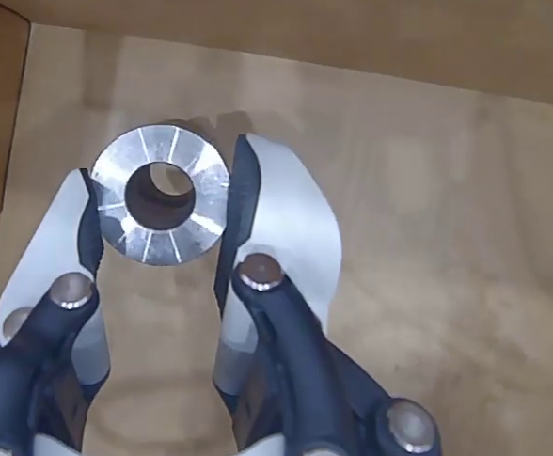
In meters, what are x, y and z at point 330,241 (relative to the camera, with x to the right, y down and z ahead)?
(0.011, 0.003, 0.101)

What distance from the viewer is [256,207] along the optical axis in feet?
0.331

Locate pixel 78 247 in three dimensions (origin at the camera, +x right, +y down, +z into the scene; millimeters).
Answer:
(-43, 6, 95)

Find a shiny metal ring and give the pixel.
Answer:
(197, 232)

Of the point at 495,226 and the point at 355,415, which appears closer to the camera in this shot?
the point at 355,415

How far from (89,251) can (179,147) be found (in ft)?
0.110

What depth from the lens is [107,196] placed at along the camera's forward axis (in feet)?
0.369

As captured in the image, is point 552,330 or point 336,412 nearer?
point 336,412

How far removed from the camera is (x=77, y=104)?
0.611 feet

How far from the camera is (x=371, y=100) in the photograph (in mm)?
192

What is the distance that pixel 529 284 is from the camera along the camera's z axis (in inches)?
8.17

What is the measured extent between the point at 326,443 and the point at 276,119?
0.466 feet

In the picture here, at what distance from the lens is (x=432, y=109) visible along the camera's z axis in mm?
194

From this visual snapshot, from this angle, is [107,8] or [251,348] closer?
[251,348]

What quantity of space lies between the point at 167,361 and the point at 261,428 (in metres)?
0.139

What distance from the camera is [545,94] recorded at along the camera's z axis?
18.4 cm

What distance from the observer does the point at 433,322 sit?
0.684ft

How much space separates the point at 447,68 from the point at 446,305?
3.75 inches
